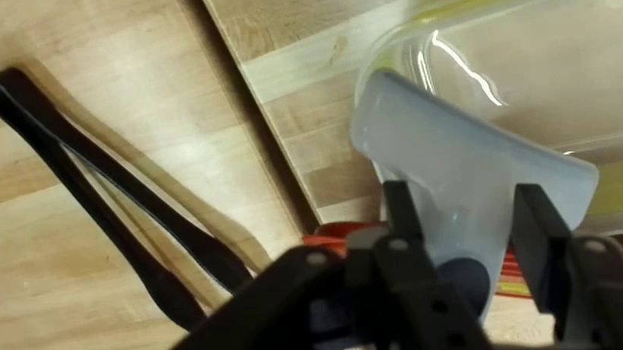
> Range to point column 267, row 26?
0.313 m.
> How far off is point column 179, row 53 from the clip @ column 450, row 148?
0.222 m.
> i need the depth for the clip @ column 450, row 148
0.163 m.
> What's farther from the viewpoint: point column 363, row 129 or point column 124, row 20?
Point column 124, row 20.
> Which object has the greater depth, point column 130, row 178 or point column 179, row 53?
Point column 130, row 178.
> What's the camera depth reading for point column 140, row 213?
0.412 m.
> From where this photo was taken, how far away is point column 48, row 8?
0.355 m.
